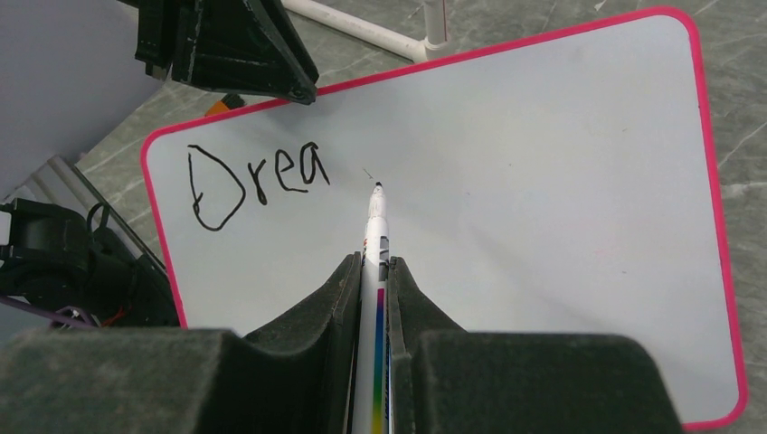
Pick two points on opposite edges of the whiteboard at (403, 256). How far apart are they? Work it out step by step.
Real span ≈ 38.0 cm
Opposite edges: (174, 288), (722, 212)
Span in pixels = √((722 - 174)² + (288 - 212)²) = 553 px
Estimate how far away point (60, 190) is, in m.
0.57
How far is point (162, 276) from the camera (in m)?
0.46
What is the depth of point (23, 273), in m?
0.34
